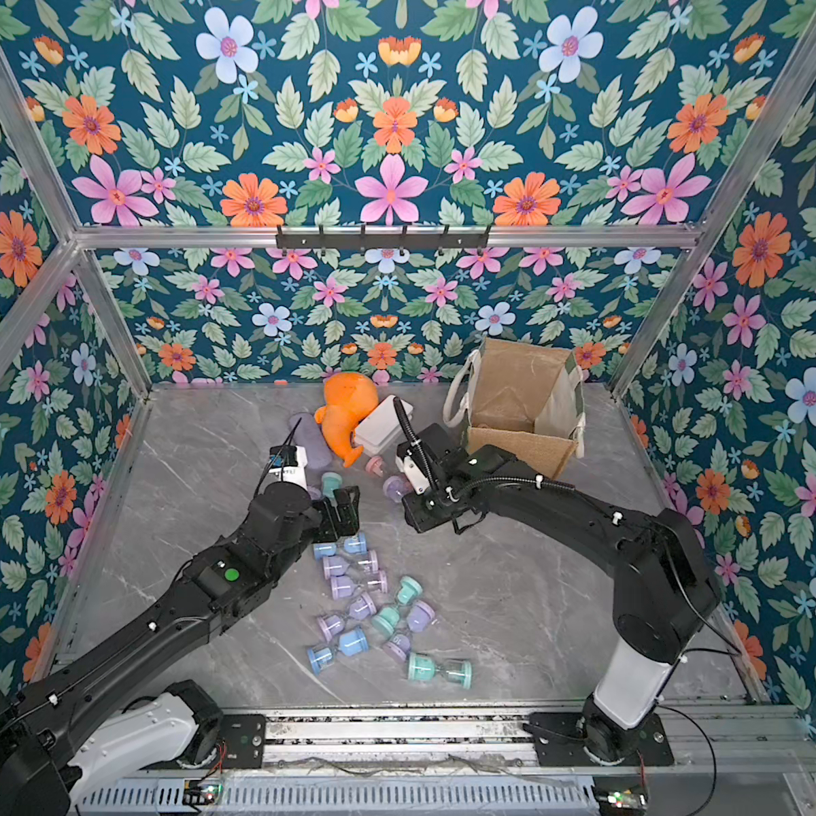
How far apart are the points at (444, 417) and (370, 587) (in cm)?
36.8
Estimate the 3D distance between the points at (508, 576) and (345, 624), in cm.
31.5
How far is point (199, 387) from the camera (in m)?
1.258
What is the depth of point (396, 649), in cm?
80.4
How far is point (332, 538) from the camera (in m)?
0.686
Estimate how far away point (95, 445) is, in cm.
107.4
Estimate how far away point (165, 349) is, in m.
1.176
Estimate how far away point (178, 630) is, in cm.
49.6
